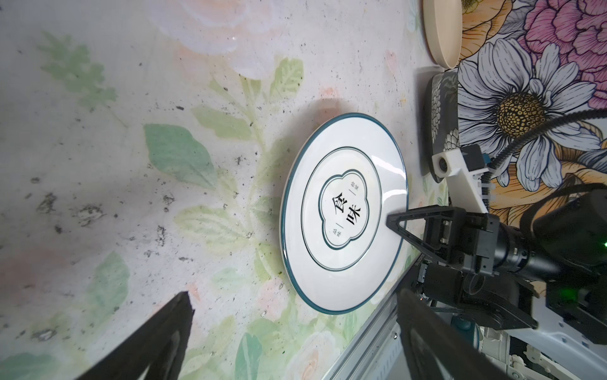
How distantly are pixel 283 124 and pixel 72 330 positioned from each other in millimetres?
183

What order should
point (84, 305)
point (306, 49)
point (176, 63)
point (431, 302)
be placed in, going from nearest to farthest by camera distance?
point (84, 305)
point (176, 63)
point (306, 49)
point (431, 302)

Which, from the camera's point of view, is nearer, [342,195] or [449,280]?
[342,195]

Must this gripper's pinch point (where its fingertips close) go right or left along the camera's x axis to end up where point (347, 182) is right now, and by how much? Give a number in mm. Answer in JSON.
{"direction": "right", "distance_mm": 60}

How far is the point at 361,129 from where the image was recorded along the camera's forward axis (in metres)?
0.237

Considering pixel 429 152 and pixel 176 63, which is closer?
pixel 176 63

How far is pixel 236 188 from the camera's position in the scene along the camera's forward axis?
168 mm

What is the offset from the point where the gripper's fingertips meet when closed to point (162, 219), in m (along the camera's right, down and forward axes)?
(-0.084, -0.029, 0.042)

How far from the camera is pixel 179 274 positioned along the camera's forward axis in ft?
0.470

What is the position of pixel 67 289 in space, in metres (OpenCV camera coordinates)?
(-0.117, 0.051, 0.109)

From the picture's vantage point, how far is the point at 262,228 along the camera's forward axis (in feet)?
0.608

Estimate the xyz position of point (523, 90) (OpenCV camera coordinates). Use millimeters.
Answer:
(517, -196, 484)

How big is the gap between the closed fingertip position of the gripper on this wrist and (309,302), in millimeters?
123

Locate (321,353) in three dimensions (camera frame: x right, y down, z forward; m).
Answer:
(0.029, 0.182, 0.243)

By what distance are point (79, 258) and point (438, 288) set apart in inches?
18.97

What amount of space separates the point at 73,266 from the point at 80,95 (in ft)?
0.272

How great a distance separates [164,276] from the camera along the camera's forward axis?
0.138m

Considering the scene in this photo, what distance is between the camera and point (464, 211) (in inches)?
10.23

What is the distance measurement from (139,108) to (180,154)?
3.2 cm

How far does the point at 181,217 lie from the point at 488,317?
1.434 ft

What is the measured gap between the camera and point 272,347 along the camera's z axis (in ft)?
0.646

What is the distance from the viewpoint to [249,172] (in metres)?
0.175

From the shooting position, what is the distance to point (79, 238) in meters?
0.111

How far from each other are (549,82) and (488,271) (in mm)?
495

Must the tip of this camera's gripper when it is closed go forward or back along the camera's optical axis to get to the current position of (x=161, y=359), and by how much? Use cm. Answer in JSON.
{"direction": "back", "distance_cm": 1.8}

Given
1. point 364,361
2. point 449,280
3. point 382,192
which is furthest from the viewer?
point 449,280

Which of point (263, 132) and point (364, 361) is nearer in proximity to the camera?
point (263, 132)
